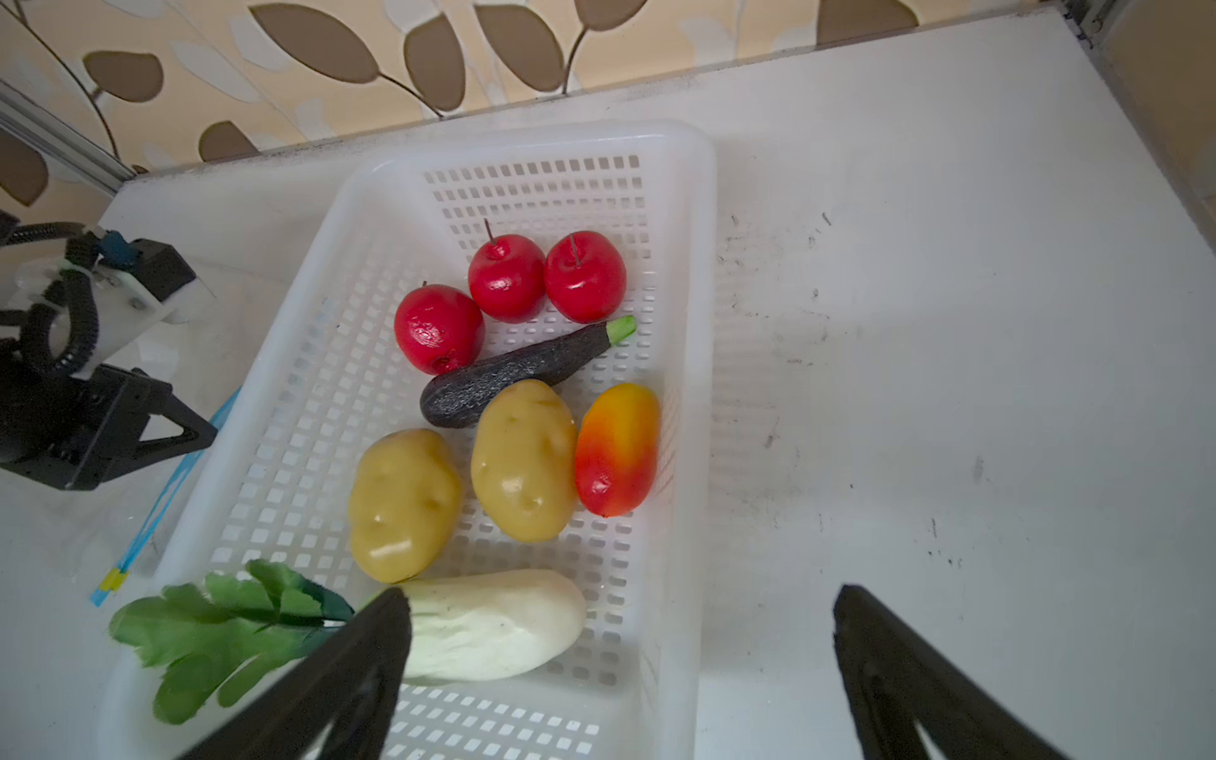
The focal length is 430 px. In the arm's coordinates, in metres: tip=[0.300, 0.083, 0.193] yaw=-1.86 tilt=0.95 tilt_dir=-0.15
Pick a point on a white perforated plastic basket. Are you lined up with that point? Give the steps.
White perforated plastic basket: pixel (697, 263)
Going straight down, the gripper lands at: (657, 608)
Offset right in the image ≈ 0.028 m
Offset up in the image ≈ 0.148 m
Image right, in the arm's axes = (cos(yaw), sin(yaw)) = (cos(-1.86), sin(-1.86)) = (-0.285, -0.958)
Image up, in the arm's axes = (-sin(yaw), cos(yaw)) = (0.958, -0.285)
Move = offset right × image right + offset up × image up = 0.028 × (-0.285, -0.958) + 0.148 × (0.958, -0.285) = (0.134, -0.069) m
Target = tip + move = (0.300, 0.083) + (0.134, -0.069) = (0.434, 0.014) m
Length of the move = √(0.134² + (-0.069)²) = 0.151 m
Lined up (within 0.02 m)? 0.151 ≥ 0.02, so no
